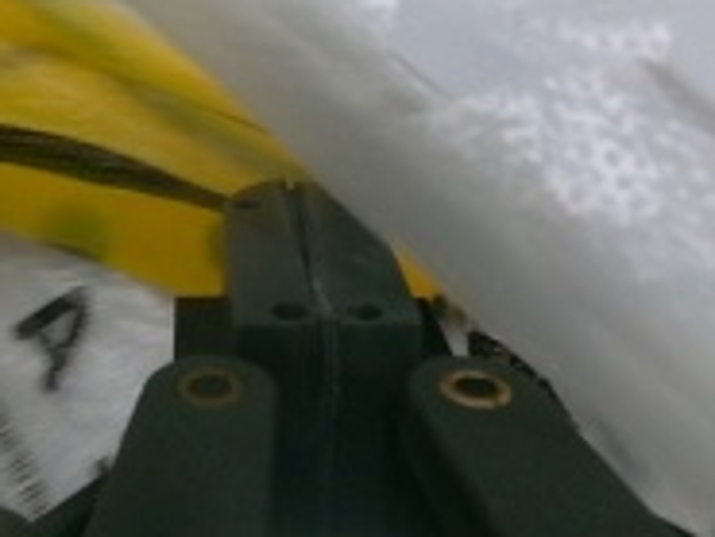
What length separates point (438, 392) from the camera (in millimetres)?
74

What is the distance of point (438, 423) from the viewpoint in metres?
0.07

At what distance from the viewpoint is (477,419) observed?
0.07m

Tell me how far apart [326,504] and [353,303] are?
0.75 inches

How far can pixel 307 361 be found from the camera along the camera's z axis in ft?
0.26

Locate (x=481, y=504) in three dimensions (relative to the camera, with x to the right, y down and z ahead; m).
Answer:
(0.008, 0.016, 0.061)

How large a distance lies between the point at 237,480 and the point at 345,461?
0.070 ft

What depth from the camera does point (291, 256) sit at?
90 mm

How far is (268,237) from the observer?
3.68 inches

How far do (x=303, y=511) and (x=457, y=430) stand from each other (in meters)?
0.02

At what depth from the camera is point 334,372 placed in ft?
0.26

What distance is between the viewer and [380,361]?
0.08m

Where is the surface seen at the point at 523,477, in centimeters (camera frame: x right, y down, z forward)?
(1.1, 1.5, 6.4)

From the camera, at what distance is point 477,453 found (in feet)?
0.22

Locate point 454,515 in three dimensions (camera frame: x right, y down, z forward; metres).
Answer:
(0.007, 0.018, 0.065)
